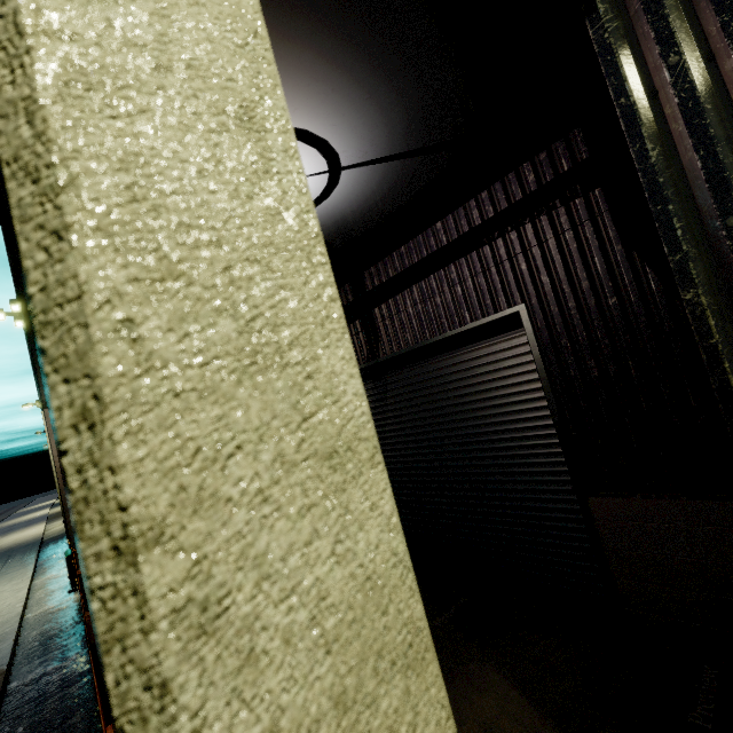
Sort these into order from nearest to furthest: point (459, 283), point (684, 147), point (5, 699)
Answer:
point (684, 147), point (459, 283), point (5, 699)

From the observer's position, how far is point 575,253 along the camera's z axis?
3525 mm

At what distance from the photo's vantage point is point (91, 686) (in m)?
6.04

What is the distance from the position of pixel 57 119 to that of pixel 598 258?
4019 mm

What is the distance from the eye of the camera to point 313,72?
210cm

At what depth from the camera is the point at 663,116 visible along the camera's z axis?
1453mm

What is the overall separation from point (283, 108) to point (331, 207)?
3.46 m

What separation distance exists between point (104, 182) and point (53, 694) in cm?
953

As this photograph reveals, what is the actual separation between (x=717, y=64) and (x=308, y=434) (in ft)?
6.65

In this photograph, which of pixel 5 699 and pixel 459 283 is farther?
pixel 5 699

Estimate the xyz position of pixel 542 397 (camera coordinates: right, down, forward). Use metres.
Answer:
(2.04, 0.37, 4.25)

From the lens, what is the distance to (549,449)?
428 cm

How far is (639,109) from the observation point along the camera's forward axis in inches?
59.2

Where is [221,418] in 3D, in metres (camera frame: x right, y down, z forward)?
(-0.11, 0.04, 0.27)

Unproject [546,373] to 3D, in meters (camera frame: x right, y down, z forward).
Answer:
(1.90, 0.08, 3.86)

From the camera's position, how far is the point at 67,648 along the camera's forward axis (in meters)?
7.61

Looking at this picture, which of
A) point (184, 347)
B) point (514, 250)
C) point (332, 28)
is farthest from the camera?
point (514, 250)

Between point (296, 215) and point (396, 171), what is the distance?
334 cm

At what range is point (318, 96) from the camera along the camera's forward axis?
7.44 ft

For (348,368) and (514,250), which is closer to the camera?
(348,368)

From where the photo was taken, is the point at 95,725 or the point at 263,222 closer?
the point at 263,222

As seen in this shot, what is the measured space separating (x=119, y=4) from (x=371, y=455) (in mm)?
431

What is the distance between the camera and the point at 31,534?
26.5 meters
